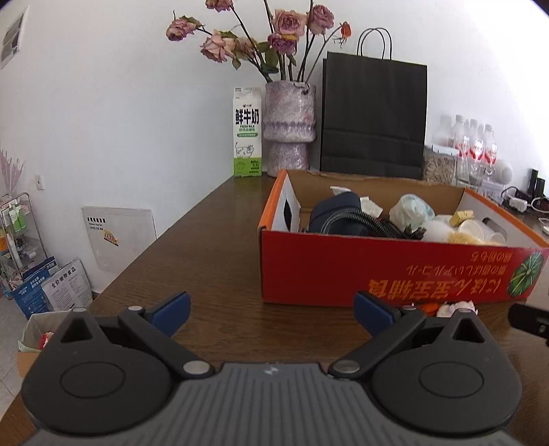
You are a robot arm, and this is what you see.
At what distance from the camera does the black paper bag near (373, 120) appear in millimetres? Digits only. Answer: 532
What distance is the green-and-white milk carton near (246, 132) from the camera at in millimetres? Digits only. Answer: 606
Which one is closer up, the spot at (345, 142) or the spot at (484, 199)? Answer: spot at (484, 199)
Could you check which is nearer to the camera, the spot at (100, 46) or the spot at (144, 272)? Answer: spot at (144, 272)
